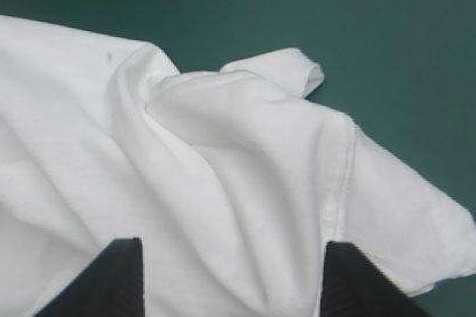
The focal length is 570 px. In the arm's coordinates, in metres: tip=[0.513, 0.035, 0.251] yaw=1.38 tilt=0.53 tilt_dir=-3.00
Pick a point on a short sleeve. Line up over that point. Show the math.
Short sleeve: pixel (420, 238)
Where the gripper would land: (279, 246)
Error right in the image ≈ 0.060 m
Error up in the image ≈ 0.004 m
Image right, in the arm's axes = (cos(yaw), sin(yaw)) = (cos(1.38), sin(1.38)) = (0.190, 0.982)
Image up, in the arm's axes = (-sin(yaw), cos(yaw)) = (-0.982, 0.190)
Move = error right × image right + error up × image up = 0.060 × (0.190, 0.982) + 0.004 × (-0.982, 0.190) = (0.007, 0.060) m
New position = tip + move = (0.513, 0.035) + (0.007, 0.060) = (0.520, 0.095) m
Length of the move = √(0.007² + 0.060²) = 0.060 m
Already lined up (within 0.02 m)? 0.060 ≥ 0.02, so no
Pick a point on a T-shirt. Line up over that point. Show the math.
T-shirt: pixel (23, 143)
Where the gripper would land: (279, 246)
Error right in the image ≈ -0.125 m
Error up in the image ≈ 0.044 m
Image right, in the arm's axes = (cos(yaw), sin(yaw)) = (cos(1.38), sin(1.38)) = (0.190, 0.982)
Image up, in the arm's axes = (-sin(yaw), cos(yaw)) = (-0.982, 0.190)
Move = error right × image right + error up × image up = -0.125 × (0.190, 0.982) + 0.044 × (-0.982, 0.190) = (-0.067, -0.114) m
New position = tip + move = (0.513, 0.035) + (-0.067, -0.114) = (0.446, -0.079) m
Length of the move = √((-0.067)² + (-0.114)²) = 0.132 m
Already lined up (within 0.02 m)? 0.132 ≥ 0.02, so no
